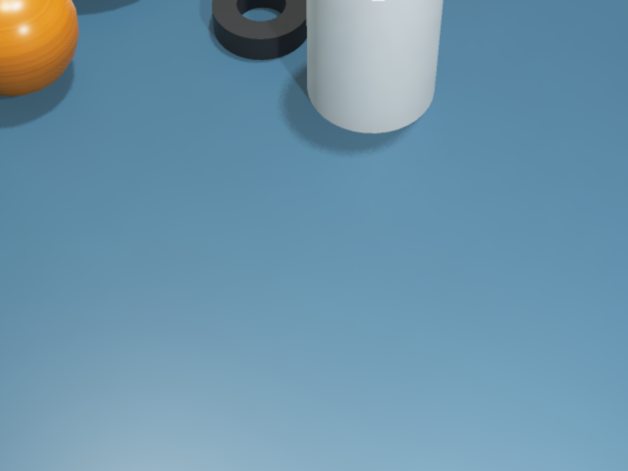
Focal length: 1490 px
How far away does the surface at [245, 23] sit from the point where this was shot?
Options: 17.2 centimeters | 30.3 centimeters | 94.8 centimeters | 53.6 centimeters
94.8 centimeters
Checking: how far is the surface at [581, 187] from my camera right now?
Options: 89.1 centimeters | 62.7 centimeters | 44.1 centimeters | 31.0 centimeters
89.1 centimeters
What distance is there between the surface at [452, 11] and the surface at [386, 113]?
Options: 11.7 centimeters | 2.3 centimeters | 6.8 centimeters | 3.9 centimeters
11.7 centimeters
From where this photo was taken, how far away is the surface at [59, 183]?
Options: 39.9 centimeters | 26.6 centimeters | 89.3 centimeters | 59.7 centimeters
89.3 centimeters
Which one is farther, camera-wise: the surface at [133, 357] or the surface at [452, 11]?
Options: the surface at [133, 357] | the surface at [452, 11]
the surface at [452, 11]
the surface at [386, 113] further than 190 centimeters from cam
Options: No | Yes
No
